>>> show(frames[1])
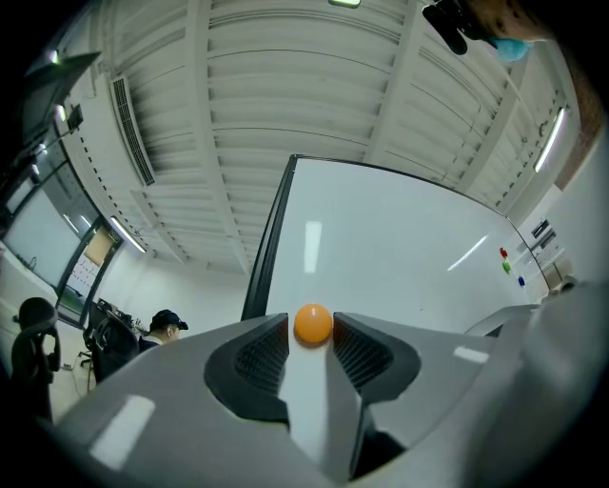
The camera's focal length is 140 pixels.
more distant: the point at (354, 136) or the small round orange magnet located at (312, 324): The point at (354, 136)
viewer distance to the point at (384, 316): 4.7 in
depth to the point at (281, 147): 49.5 in
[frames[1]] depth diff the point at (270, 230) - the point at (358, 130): -36.9 in
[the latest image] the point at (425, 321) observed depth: 4.5 in
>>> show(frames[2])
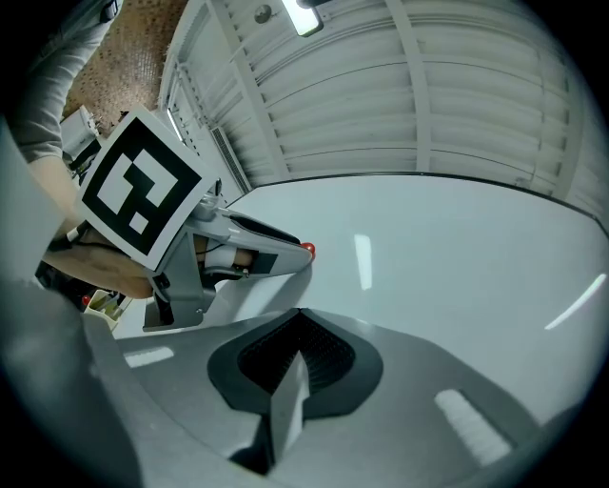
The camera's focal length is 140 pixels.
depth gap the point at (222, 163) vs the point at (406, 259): 81.3 in
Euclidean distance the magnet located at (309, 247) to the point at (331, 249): 1.1 in
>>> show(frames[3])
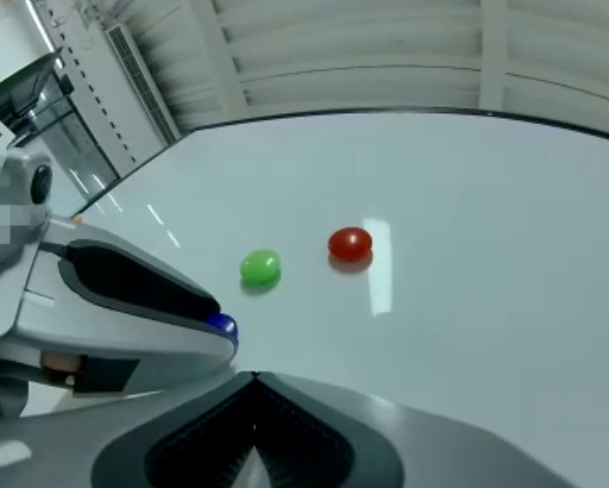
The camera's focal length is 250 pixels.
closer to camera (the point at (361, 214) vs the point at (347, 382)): The point at (347, 382)
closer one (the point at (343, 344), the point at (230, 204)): The point at (343, 344)
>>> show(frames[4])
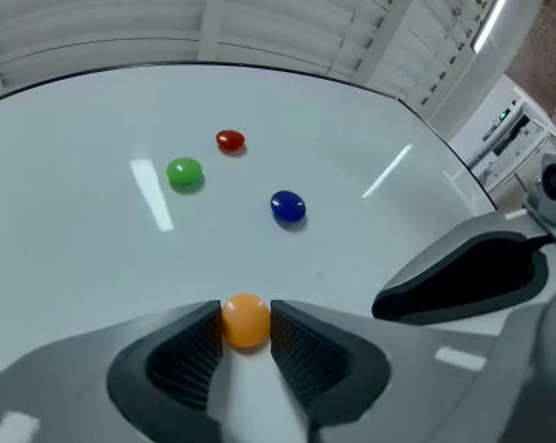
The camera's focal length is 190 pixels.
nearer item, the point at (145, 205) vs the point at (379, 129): The point at (145, 205)
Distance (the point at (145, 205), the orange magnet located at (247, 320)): 4.1 in
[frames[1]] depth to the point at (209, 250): 105.4 in
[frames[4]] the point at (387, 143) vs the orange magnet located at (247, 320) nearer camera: The orange magnet located at (247, 320)
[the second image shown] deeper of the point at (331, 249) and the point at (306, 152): The point at (306, 152)
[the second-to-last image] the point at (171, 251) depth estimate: 8.9 in
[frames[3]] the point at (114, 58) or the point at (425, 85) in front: The point at (425, 85)
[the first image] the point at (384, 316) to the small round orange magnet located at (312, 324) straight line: 2.7 in
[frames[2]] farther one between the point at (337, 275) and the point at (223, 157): The point at (223, 157)
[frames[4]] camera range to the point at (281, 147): 7.9 in
